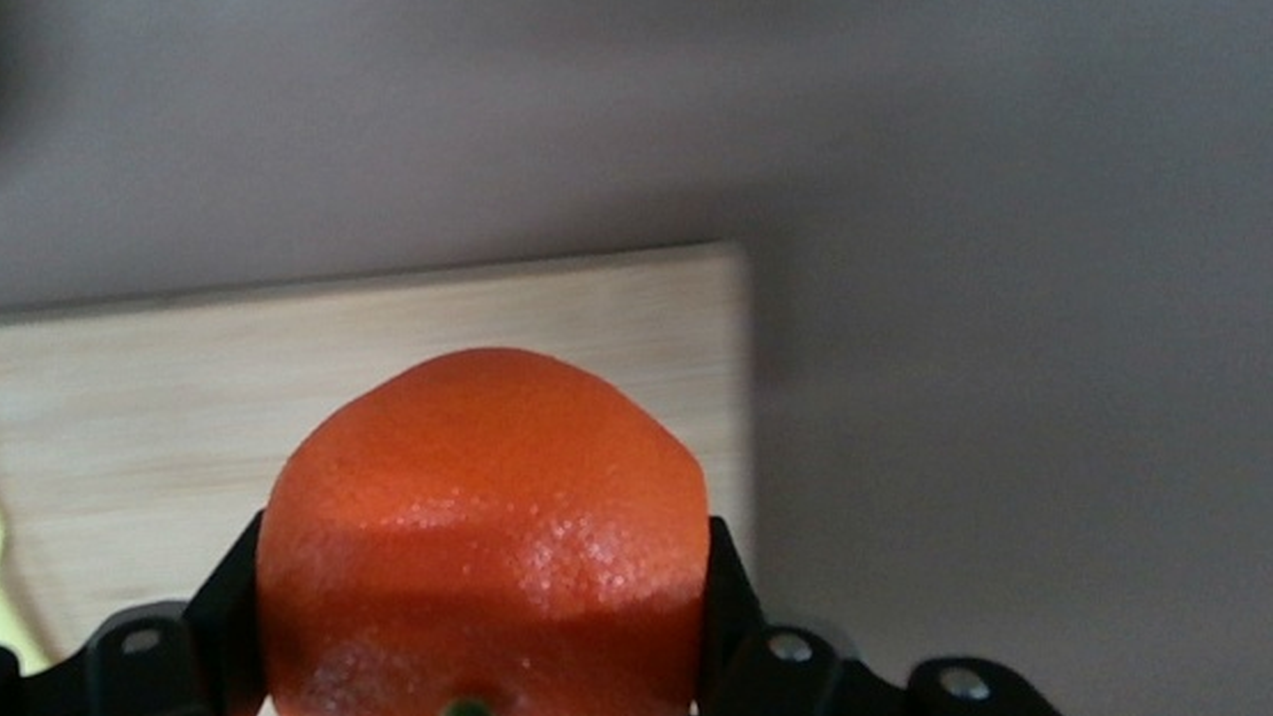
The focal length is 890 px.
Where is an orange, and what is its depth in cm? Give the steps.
Location: (485, 533)
Edges: (258, 567), (705, 567)
Apparent size = 705 - 258 = 447 px
True size ≈ 6.5 cm
Depth = focal length * true size / apparent size = 890 * 6.5 / 447 = 12.9 cm
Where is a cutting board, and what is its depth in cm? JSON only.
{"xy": [129, 432], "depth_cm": 29.8}
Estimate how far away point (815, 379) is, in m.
0.316
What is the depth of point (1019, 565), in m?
0.347
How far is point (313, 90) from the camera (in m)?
0.276
